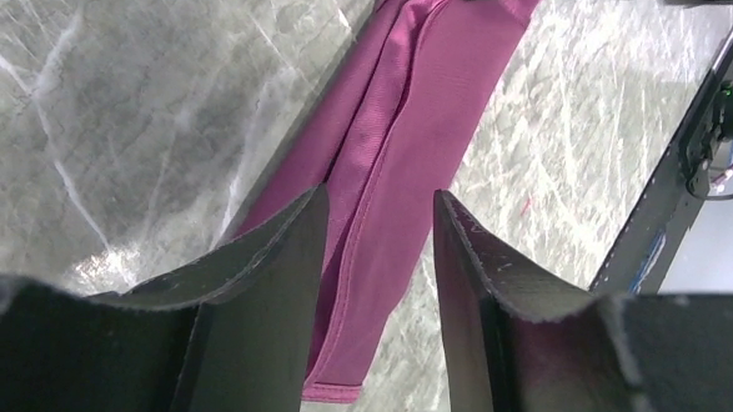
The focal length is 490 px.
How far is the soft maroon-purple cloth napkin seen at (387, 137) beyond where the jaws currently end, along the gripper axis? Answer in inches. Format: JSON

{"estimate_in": 2.3}

